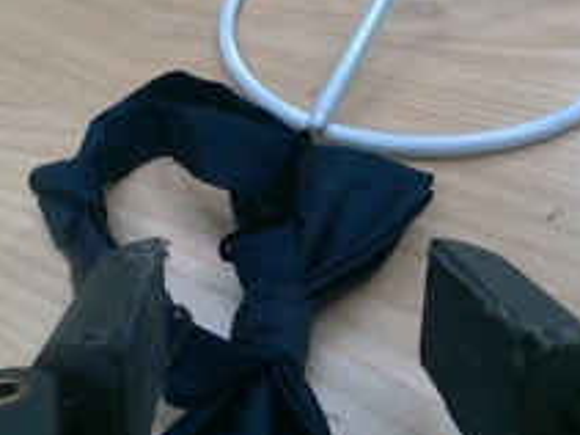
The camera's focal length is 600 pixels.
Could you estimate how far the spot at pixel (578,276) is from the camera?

14 centimeters.

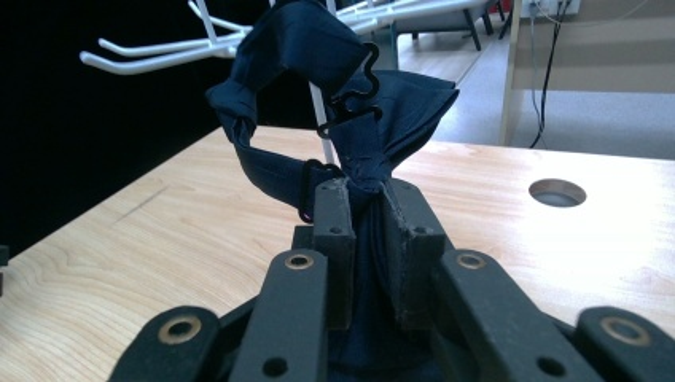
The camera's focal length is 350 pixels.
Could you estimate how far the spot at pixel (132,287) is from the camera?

34 centimeters.

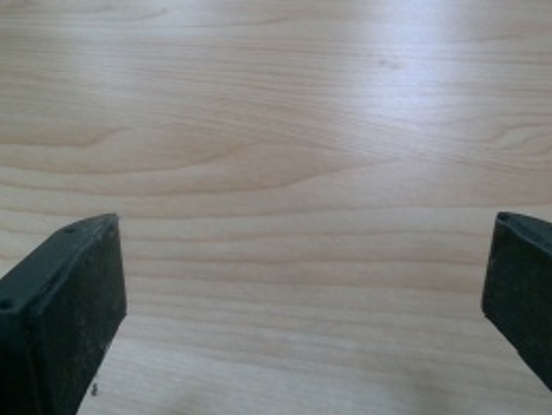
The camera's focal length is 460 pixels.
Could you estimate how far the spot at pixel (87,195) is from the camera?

16 centimeters.

